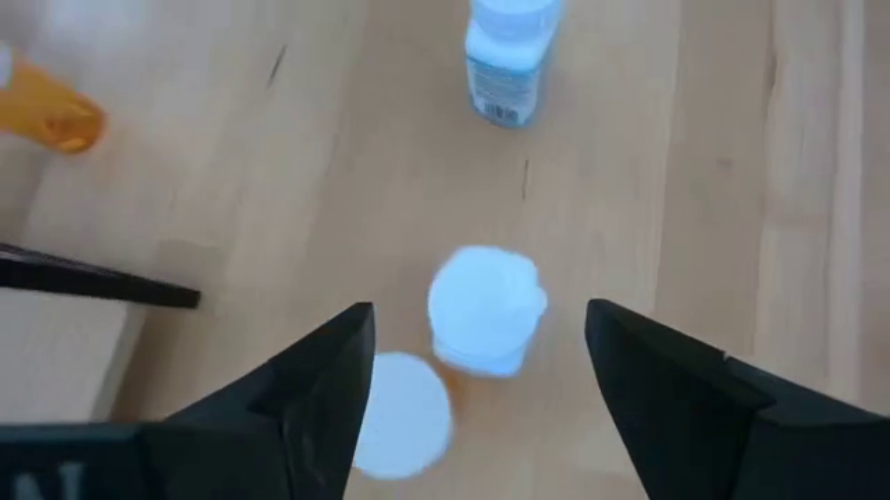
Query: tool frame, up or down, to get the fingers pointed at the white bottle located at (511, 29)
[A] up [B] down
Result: A
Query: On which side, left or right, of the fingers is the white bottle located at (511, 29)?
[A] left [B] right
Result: B
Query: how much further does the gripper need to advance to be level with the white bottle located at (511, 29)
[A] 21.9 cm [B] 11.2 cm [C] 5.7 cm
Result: B
